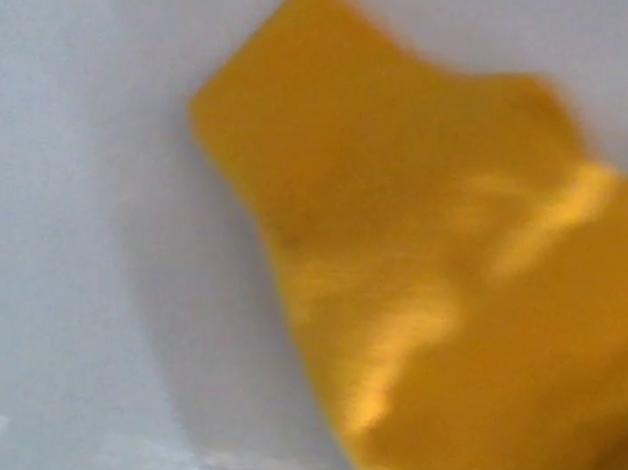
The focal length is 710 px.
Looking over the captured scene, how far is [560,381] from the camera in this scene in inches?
6.26

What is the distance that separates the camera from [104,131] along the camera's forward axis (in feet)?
0.52

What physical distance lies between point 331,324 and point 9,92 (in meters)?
0.09

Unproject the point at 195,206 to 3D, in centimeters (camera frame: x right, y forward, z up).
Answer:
(-2.7, 16.5, 0.7)

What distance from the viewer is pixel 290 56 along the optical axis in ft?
0.53

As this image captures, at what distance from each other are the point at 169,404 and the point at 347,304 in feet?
0.18

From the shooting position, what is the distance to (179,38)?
15.9 cm

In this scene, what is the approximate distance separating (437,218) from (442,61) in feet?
0.14

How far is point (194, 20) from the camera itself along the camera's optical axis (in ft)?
0.52

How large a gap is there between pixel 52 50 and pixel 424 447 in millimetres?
120

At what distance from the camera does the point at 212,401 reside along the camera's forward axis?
173mm

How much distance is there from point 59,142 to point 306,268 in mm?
62

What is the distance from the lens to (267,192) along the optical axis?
16.0cm

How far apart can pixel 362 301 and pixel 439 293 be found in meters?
0.02

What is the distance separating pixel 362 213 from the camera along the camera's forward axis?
0.506 feet

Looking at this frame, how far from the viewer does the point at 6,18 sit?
153mm

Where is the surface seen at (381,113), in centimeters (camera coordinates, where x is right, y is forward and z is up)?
(1.6, 16.2, 2.8)

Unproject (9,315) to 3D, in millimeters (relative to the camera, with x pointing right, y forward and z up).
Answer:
(-70, 162, -19)
